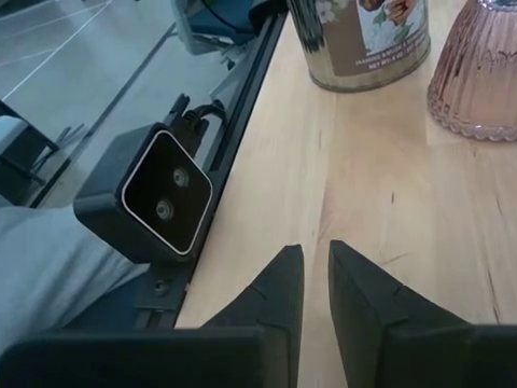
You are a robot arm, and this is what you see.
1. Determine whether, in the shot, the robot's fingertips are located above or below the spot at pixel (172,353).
above
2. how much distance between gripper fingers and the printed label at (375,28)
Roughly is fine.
13cm
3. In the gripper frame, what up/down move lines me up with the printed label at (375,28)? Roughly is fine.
up: 7cm
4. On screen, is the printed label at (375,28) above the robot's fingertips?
yes
